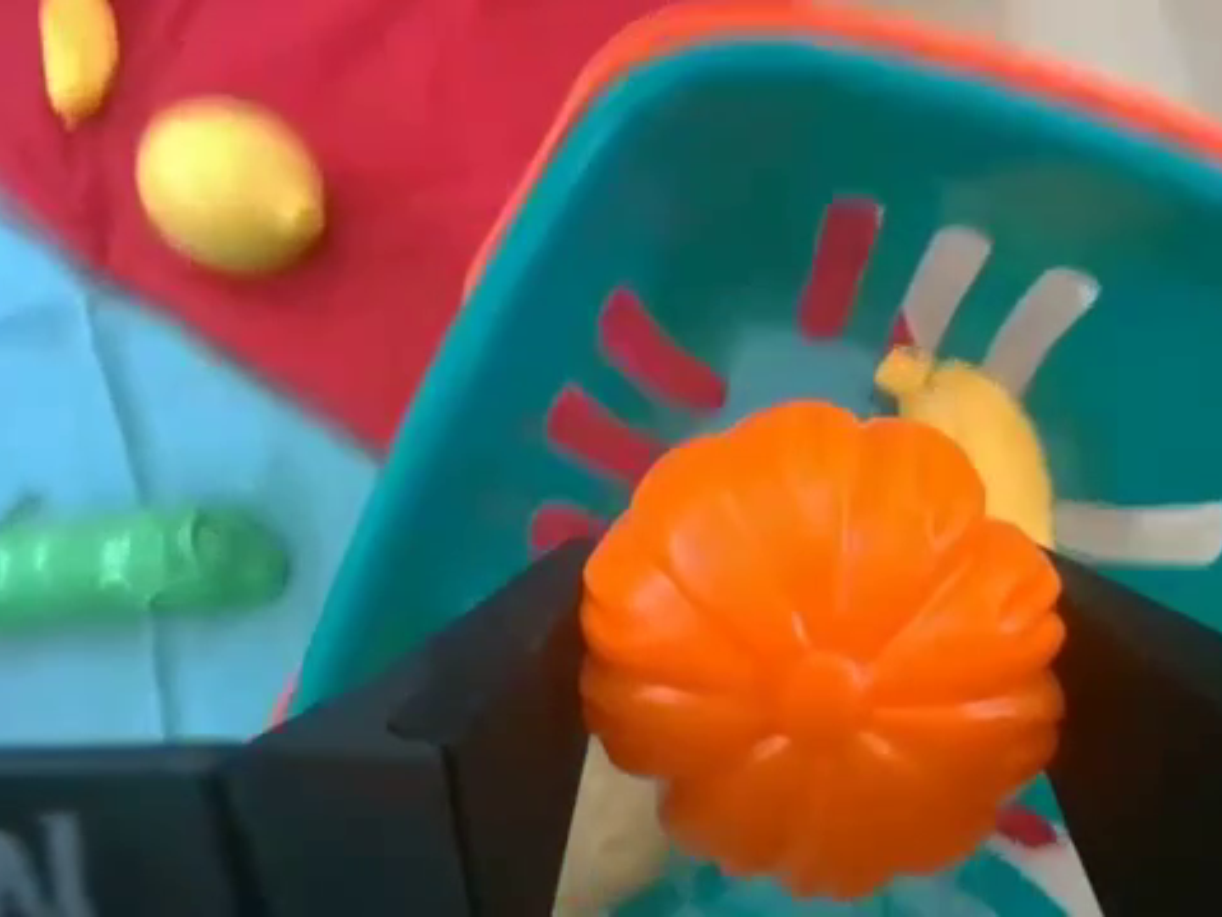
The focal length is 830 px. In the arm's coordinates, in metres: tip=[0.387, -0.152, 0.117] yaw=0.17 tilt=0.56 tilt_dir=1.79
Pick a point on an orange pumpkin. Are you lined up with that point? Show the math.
Orange pumpkin: at (818, 648)
Going straight down, the gripper lands at: (792, 599)
Offset right in the picture ≈ 0.001 m
Offset up in the picture ≈ -0.006 m
Picture right, in the arm's axes = (cos(yaw), sin(yaw)) = (cos(0.17), sin(0.17)) = (0.986, 0.169)
Picture up, in the arm's axes = (-sin(yaw), cos(yaw)) = (-0.169, 0.986)
Move = offset right × picture right + offset up × picture up = 0.001 × (0.986, 0.169) + (-0.006) × (-0.169, 0.986) = (0.002, -0.006) m
Target = tip + move = (0.387, -0.152) + (0.002, -0.006) = (0.389, -0.158) m
Distance to move = √(0.002² + (-0.006)²) = 0.006 m
Lined up (within 0.02 m)? 0.006 < 0.02, so yes
